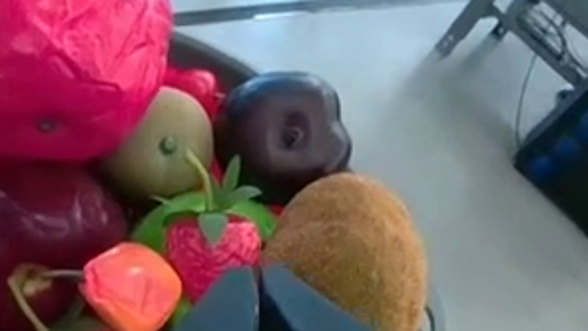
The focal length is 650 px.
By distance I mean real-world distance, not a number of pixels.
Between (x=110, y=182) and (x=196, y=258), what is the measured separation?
0.056m

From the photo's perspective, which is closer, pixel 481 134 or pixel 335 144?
pixel 335 144

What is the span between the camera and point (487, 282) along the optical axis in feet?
7.062

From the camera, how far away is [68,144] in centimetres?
21.9

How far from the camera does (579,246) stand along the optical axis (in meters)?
2.559

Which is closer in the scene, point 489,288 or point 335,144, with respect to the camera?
point 335,144

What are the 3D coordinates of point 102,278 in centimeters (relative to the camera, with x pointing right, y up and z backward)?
(-6.0, -3.5, -19.8)

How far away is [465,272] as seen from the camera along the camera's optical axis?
2130 millimetres

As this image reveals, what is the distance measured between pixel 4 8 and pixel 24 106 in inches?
1.23

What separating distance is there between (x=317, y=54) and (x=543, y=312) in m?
1.225

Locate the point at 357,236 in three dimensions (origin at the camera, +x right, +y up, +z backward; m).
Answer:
(0.020, -0.023, -0.212)

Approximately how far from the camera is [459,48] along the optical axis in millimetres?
3240

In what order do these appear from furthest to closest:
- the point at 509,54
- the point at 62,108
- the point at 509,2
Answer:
1. the point at 509,54
2. the point at 509,2
3. the point at 62,108

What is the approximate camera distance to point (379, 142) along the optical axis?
7.904ft

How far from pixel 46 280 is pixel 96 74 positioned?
2.80 inches

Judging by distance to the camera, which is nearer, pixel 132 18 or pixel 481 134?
pixel 132 18

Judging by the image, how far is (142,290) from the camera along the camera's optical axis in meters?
0.201

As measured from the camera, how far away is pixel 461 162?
8.423 feet

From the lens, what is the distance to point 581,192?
8.521ft

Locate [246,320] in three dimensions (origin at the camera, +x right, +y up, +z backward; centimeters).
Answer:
(-0.6, -2.0, -8.3)

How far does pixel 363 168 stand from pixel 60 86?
2.076m

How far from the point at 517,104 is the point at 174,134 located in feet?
10.061

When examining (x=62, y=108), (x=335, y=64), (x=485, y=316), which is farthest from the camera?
(x=335, y=64)
